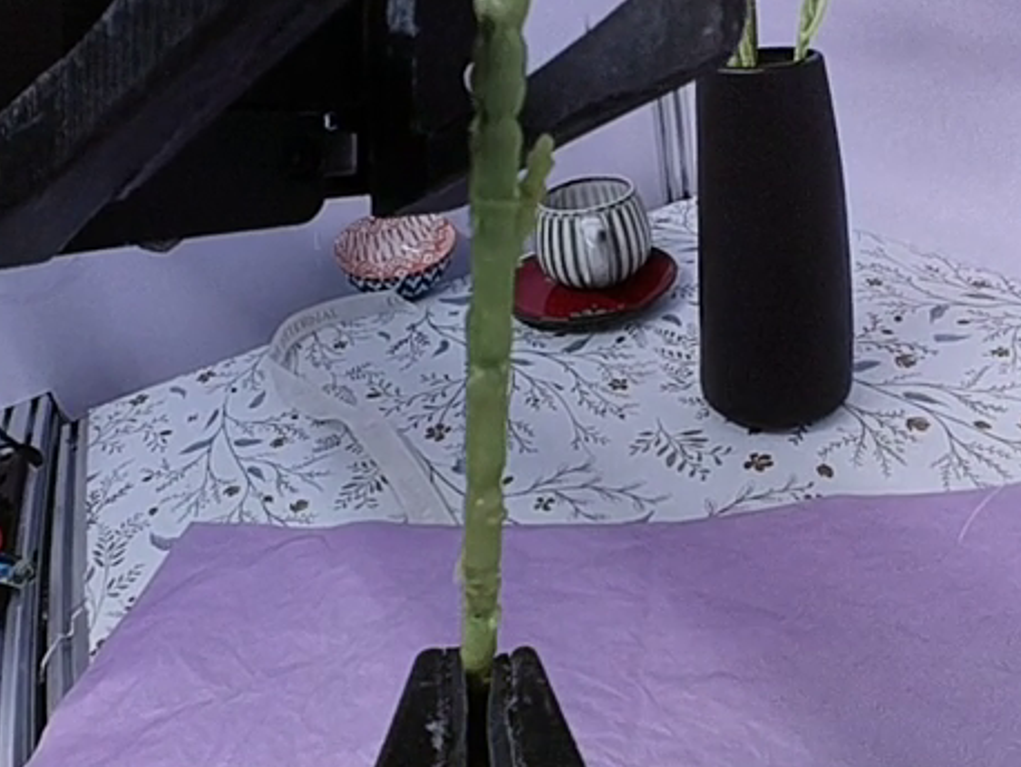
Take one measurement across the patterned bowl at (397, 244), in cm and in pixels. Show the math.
Physical span ≈ 11.3 cm
Edge pixels: (335, 257), (451, 257)
Span in the image = 451 - 335 = 116 px
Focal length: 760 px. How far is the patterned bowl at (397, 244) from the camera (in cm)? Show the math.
Distance from the camera = focal length * physical span / span in the image = 760 * 11.3 / 116 = 74.0 cm
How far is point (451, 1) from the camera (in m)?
0.124
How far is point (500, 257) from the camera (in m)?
0.072
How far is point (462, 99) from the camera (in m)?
0.127
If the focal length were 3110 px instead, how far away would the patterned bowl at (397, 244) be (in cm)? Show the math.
Distance from the camera = focal length * physical span / span in the image = 3110 * 11.3 / 116 = 303.0 cm
